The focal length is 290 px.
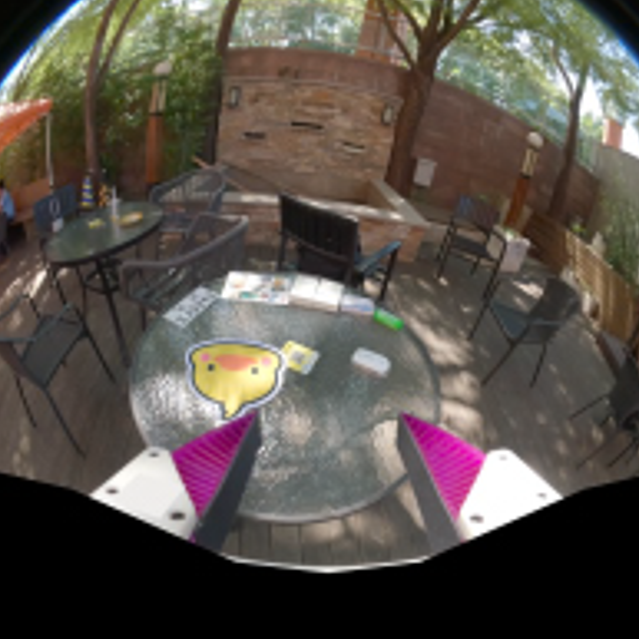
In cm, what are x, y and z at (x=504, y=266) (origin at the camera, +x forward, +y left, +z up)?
(310.8, -236.3, 66.2)

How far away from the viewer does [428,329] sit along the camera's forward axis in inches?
82.19

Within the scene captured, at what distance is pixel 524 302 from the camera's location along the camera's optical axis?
2.711 m

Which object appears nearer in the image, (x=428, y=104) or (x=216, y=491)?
(x=216, y=491)

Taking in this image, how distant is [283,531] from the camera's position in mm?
935

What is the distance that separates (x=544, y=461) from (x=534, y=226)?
4.891 metres

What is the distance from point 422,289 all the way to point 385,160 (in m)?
2.520

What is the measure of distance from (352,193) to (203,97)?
2714 mm

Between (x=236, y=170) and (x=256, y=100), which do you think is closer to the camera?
(x=256, y=100)

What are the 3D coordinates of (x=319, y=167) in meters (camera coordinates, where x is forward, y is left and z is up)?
(3.924, 0.013, 2.278)

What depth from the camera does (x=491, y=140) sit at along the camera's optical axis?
3636mm

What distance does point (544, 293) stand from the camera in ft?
5.116

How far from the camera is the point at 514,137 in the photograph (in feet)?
11.481

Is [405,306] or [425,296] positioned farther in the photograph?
[425,296]

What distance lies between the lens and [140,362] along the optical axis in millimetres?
604

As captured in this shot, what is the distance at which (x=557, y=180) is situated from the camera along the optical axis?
3.419m

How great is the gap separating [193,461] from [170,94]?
160.00 inches

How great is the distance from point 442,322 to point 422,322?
195mm

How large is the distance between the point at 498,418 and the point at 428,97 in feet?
13.839

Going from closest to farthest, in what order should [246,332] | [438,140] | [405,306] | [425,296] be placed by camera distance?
[246,332]
[405,306]
[425,296]
[438,140]

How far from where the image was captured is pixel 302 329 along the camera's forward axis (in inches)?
31.32

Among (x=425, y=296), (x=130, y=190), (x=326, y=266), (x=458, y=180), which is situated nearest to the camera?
(x=326, y=266)

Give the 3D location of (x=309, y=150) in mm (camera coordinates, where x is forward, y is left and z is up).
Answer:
(3748, 162, 2477)
